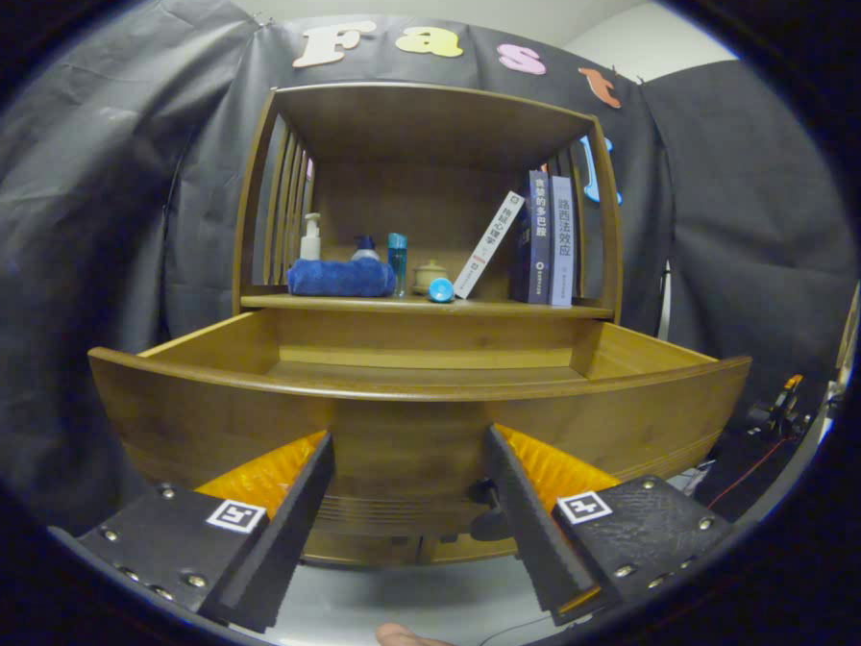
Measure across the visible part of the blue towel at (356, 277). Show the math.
Physical size ~ 17.3 cm
Edges: (287, 277), (394, 277)
Size in the image = 394 - 287 = 107 px
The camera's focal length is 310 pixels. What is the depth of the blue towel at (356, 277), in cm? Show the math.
Distance from the camera = focal length * physical size / size in the image = 310 * 17.3 / 107 = 50.1 cm
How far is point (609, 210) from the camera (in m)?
0.39
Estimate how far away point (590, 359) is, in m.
0.43
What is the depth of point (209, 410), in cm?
14.1
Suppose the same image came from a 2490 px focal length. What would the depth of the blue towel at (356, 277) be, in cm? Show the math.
Distance from the camera = focal length * physical size / size in the image = 2490 * 17.3 / 107 = 402.6 cm
